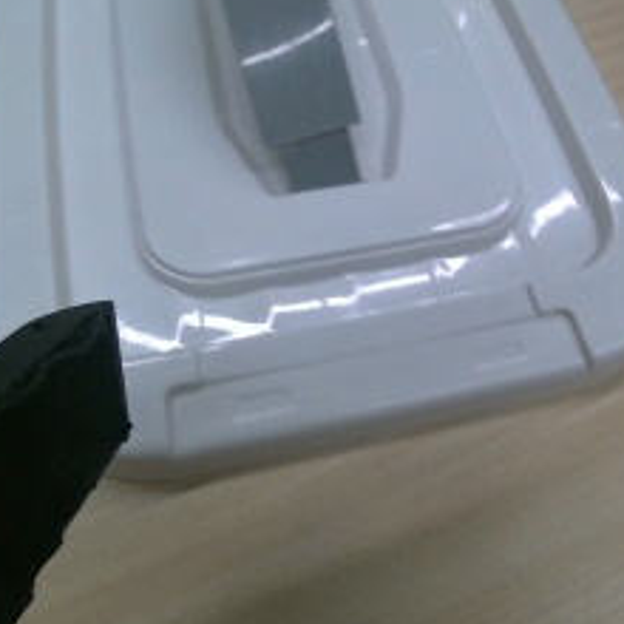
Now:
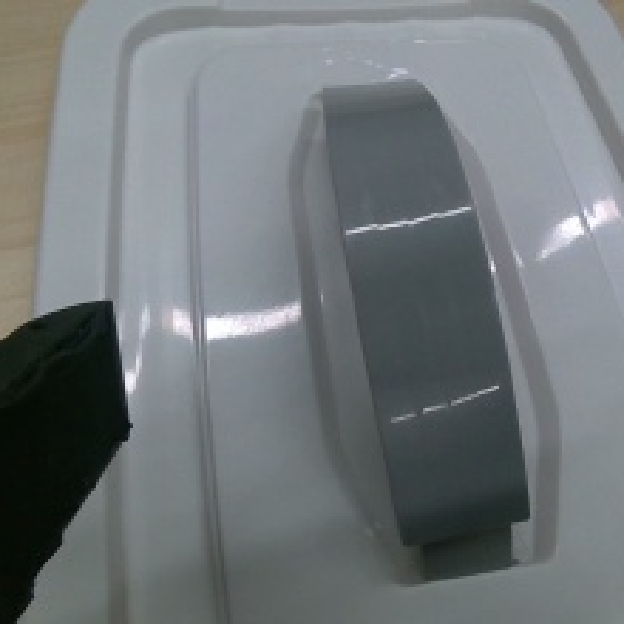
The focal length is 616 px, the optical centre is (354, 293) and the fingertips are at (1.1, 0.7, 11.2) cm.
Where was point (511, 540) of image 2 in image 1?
[360, 164]
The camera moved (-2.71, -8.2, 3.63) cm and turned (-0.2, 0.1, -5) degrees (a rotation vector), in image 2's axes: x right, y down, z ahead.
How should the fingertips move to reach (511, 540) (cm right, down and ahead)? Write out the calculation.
In image 1: (360, 164)
Lens distortion: small
Without the rotation = (360, 164) rotated by (0.2, -0.1, 5) degrees = (370, 163)
Shift in y = 163 - 540 = -377 px
Pixels from centre = 163 - 293 = -130 px
Depth = (focal length · move down - pixels from centre · move ahead) / shift = (616 · (-8.2) - (-130) · 3.63) / (-377) = (-5051.2 - (-471.9)) / (-377) = -4579.3 / (-377) = 12.1 cm
Right of the camera = (x - centre x) · depth / focal length = (511 - 354) · 12.1 / 616 = 3.1 cm
Down from the camera = (y - centre y) · depth / focal length = (540 - 293) · 12.1 / 616 = 4.9 cm
Offset = (right, down, depth) - fingertips = (3.1, 4.9, 12.1) - (1.1, 0.7, 11.2) = (2.0, 4.2, 0.9) cm
Would closing now pinch that exact spot? no
